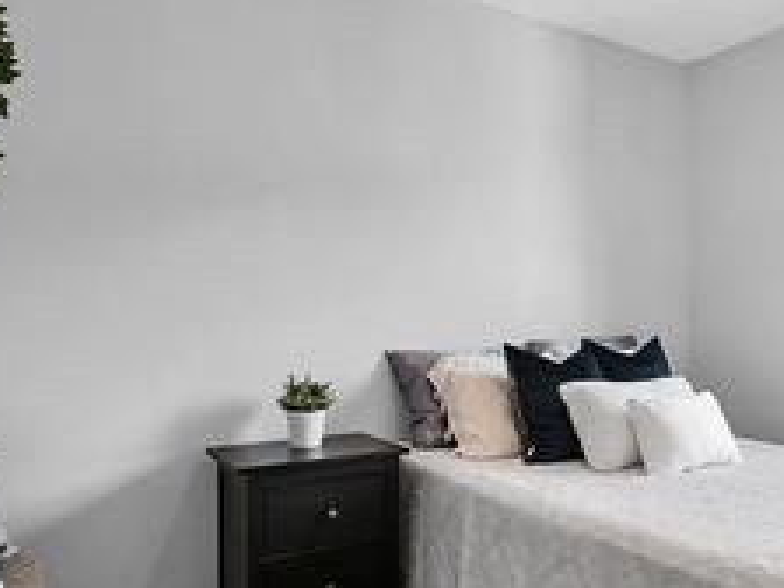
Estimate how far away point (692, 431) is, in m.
2.37
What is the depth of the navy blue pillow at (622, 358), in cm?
281.4
